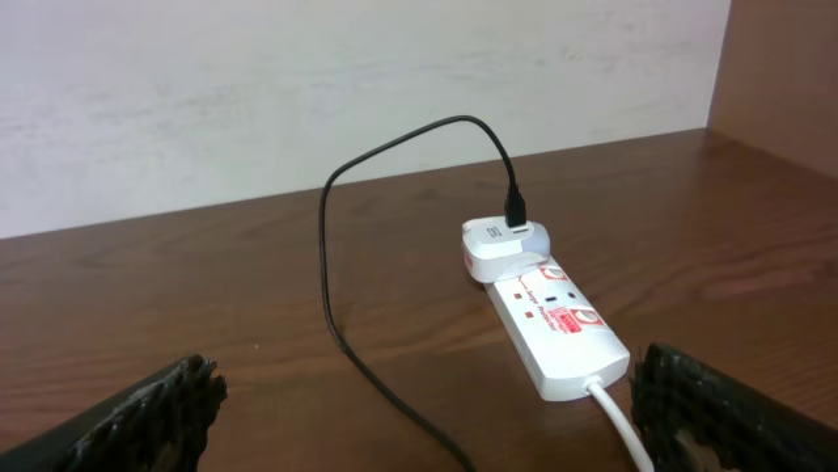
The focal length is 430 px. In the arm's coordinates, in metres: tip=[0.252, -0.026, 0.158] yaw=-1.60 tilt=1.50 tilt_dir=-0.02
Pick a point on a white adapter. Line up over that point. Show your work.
White adapter: at (498, 245)
Where the gripper would land: below the picture
Gap right in the picture: about 0.056 m
Gap up in the picture: about 0.236 m
Picture right, in the arm's axes = (cos(yaw), sin(yaw)) = (cos(-1.60), sin(-1.60)) = (-0.029, -1.000)
Picture up, in the arm's axes = (-sin(yaw), cos(yaw)) = (1.000, -0.029)
Move = gap right * picture right + gap up * picture up = 0.056 * (-0.029, -1.000) + 0.236 * (1.000, -0.029) = (0.234, -0.063) m
Goal = tip + move = (0.252, -0.026) + (0.234, -0.063) = (0.486, -0.089) m
Distance to move = sqrt(0.234^2 + (-0.063)^2) = 0.242 m
Lined up before the move (within 0.02 m)? 0.242 >= 0.02, so no
